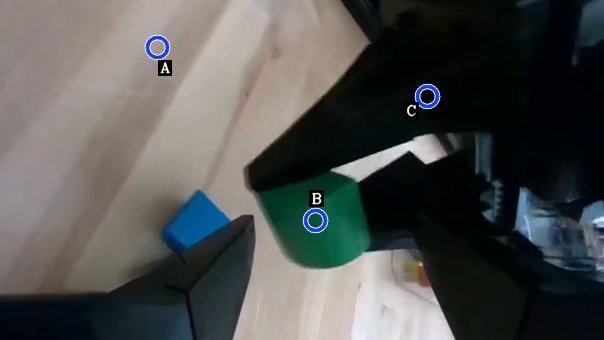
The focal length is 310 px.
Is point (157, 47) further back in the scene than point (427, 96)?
yep

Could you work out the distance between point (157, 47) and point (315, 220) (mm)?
about 162 millimeters

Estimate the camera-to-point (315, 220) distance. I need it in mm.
about 96 millimeters

